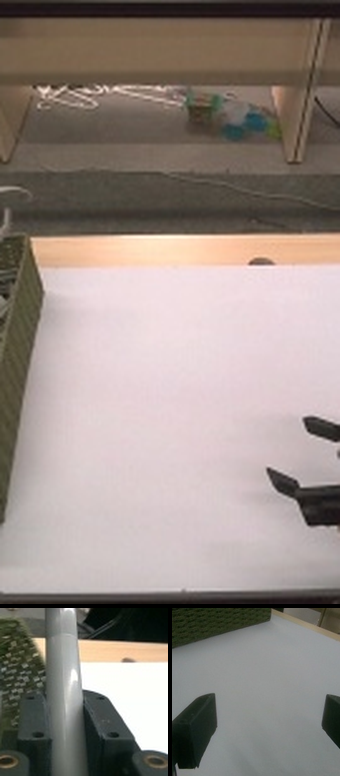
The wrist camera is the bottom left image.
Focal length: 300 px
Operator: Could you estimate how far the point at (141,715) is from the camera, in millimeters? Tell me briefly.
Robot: The point at (141,715) sits 545 mm from the camera.
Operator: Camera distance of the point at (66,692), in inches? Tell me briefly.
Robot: Measured from the camera, the point at (66,692) is 4.1 in away.
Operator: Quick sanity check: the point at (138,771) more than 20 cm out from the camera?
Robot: No.
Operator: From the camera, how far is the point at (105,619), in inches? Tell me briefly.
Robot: From the lens, the point at (105,619) is about 70.1 in away.
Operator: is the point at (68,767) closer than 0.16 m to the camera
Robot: Yes.
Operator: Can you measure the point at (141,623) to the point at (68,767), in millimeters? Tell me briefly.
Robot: Between the point at (141,623) and the point at (68,767), the distance is 1670 mm.
